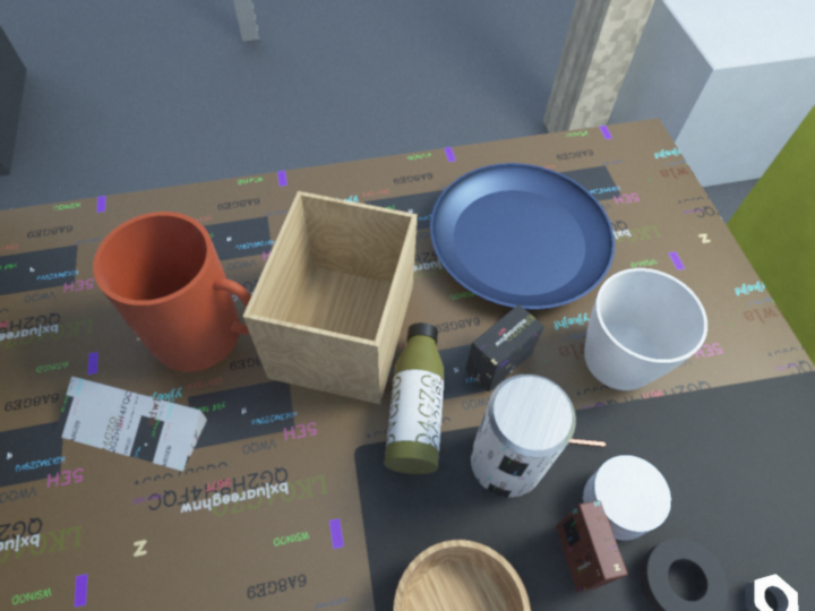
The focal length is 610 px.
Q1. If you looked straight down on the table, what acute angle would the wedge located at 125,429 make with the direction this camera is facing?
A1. 78°

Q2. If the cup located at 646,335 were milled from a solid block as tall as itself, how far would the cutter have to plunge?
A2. 80 mm

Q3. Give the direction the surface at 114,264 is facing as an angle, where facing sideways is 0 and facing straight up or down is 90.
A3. 0°

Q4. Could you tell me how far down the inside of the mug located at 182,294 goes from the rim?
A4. 128 mm

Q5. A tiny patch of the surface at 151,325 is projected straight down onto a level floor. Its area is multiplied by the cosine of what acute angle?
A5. 89°

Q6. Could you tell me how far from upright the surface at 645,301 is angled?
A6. 8°

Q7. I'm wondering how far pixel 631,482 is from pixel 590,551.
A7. 85 mm

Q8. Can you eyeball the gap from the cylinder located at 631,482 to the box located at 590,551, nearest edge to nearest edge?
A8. 13 mm

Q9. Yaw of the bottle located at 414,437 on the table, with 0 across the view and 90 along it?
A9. 85°

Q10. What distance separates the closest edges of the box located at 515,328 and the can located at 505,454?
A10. 37 mm

